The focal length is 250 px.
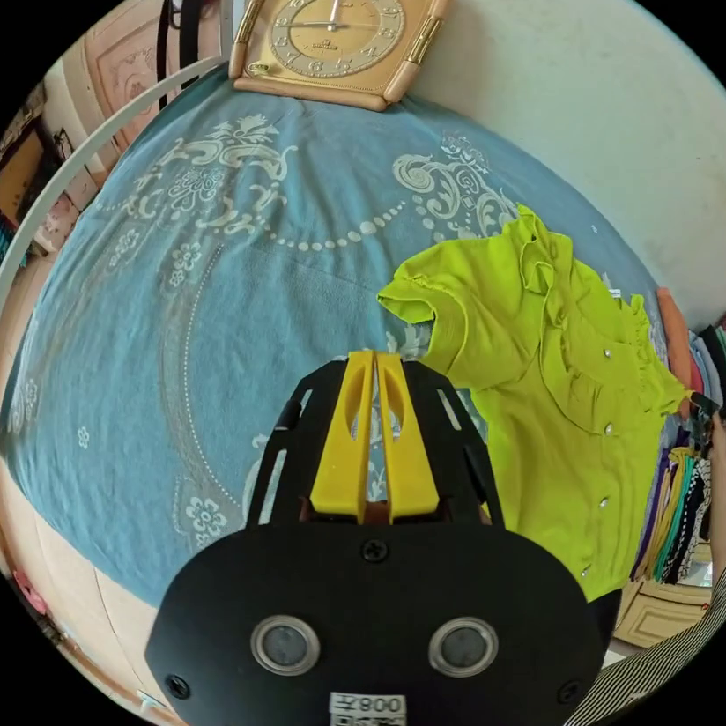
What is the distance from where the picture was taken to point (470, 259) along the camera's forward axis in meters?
0.309

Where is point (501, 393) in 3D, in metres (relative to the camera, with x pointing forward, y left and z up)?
(0.272, -0.168, -0.037)

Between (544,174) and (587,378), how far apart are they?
1.879ft

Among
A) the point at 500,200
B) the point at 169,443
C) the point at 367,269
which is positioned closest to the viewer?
the point at 169,443

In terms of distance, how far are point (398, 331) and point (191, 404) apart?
24.6 centimetres

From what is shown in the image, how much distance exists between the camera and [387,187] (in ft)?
1.074

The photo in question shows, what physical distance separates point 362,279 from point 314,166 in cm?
21.8

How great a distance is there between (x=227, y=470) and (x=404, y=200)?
0.425 m

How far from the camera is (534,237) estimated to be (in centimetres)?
31.0

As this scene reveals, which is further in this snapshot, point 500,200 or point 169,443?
point 500,200

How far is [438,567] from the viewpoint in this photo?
0.139ft

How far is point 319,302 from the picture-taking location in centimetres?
27.5

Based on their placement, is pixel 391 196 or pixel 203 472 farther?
pixel 391 196

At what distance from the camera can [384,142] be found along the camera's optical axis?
1.155 ft

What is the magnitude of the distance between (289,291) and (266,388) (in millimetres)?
112

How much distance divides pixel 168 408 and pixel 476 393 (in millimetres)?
345

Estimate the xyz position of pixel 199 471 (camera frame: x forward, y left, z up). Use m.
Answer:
(0.217, 0.175, -0.115)

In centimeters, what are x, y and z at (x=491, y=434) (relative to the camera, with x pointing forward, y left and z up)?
(27.7, -15.9, -9.0)

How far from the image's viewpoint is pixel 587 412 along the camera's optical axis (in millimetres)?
315

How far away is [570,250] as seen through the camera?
344 mm

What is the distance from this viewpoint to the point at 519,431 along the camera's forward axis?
0.270 m

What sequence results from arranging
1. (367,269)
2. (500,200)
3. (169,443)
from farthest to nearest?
(500,200) → (367,269) → (169,443)

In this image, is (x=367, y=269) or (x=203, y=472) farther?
(x=367, y=269)
